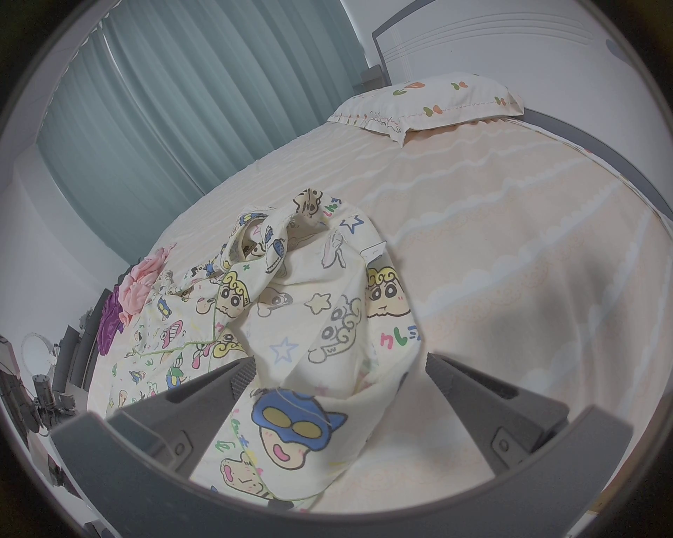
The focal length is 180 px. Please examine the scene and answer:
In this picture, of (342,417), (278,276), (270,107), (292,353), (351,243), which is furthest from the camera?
(270,107)

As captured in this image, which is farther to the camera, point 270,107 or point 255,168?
point 270,107

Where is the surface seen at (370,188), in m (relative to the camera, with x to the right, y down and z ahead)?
(0.047, -0.110, 0.232)

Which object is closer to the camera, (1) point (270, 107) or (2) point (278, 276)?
(2) point (278, 276)

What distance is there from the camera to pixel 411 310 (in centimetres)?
11.8

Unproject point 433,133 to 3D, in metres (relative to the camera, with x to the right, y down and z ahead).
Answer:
(0.201, -0.283, 0.294)

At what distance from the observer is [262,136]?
112.7cm

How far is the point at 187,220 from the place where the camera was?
75.6 centimetres

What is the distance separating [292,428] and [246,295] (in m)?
0.122

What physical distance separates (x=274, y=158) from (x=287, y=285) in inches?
30.79

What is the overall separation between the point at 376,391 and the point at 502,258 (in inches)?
5.22

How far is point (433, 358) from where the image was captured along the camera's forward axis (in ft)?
0.271

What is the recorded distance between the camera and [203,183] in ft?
4.129

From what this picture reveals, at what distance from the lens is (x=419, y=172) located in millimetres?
218

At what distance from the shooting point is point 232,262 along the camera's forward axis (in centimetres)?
18.8

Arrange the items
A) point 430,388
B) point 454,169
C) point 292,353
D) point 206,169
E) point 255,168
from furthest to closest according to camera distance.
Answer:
point 206,169 → point 255,168 → point 454,169 → point 292,353 → point 430,388

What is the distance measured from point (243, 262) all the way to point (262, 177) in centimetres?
49.1

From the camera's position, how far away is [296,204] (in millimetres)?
167

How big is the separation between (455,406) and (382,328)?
0.060 m

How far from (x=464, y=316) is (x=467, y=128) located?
0.419 m

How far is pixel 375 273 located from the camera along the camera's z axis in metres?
0.128

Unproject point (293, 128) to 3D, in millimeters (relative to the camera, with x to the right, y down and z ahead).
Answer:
(-318, -1060, 1138)

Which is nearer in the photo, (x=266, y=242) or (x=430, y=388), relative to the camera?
(x=430, y=388)
